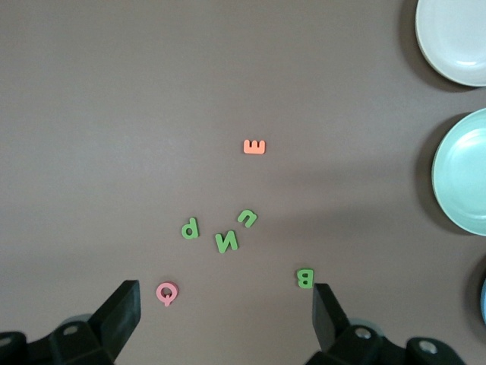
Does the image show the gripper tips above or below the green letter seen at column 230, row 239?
Below.
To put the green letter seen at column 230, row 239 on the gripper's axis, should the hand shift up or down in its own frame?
Down.
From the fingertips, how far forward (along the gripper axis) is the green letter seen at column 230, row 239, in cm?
About 29.4 centimeters.
